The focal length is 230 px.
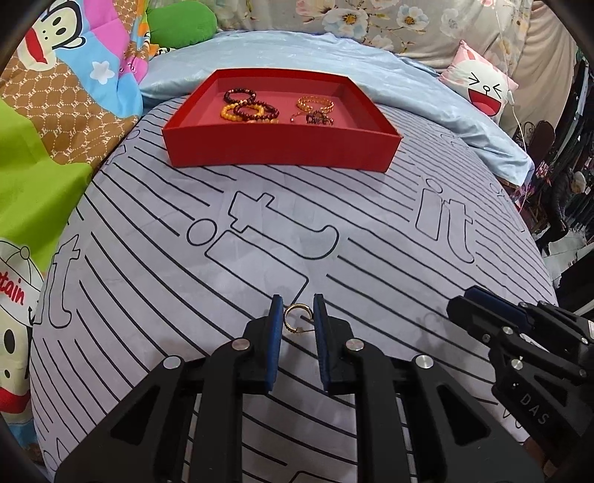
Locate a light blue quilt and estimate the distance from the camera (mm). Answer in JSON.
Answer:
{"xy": [427, 93], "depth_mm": 461}

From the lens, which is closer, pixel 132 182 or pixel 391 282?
pixel 391 282

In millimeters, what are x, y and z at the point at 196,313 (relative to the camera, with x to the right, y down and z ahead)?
(-66, 47, 135)

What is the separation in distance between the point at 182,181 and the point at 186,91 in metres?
0.270

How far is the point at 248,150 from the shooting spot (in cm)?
20.4

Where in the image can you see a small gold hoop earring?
[286,323]

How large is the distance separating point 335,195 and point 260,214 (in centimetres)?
7.1

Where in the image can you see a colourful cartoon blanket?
(56, 112)

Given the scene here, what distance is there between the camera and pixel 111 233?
0.510 feet

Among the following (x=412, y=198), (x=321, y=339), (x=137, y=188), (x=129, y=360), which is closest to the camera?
(x=321, y=339)

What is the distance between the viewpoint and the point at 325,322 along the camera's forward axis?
0.304ft

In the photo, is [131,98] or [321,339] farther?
[131,98]

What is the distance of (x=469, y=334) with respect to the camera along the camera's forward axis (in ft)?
0.320

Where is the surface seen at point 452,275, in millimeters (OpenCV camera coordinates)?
(142, 31, 173)

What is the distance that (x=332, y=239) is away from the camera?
0.589ft

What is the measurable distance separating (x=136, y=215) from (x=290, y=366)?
18.0 cm

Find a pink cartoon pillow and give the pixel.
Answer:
[483, 89]

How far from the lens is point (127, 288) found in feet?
0.439

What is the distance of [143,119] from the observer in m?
0.273

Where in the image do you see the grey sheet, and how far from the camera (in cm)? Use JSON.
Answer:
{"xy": [334, 208], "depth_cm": 19.8}

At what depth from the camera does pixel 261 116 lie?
27.2cm

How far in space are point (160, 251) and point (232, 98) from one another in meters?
0.295

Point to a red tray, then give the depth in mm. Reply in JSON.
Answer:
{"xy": [278, 151], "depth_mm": 208}
